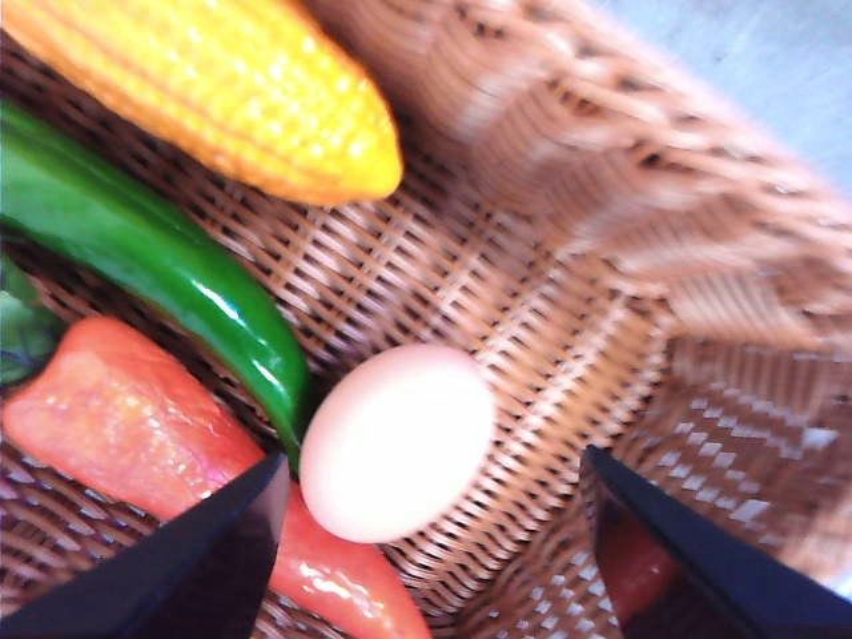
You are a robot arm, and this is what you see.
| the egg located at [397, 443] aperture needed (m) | 0.06 |
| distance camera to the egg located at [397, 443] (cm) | 15 |
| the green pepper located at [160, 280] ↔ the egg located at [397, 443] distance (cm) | 7 |
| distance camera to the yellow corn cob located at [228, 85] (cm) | 13 |
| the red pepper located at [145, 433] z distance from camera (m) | 0.16 |
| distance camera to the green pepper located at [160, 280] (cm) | 15 |
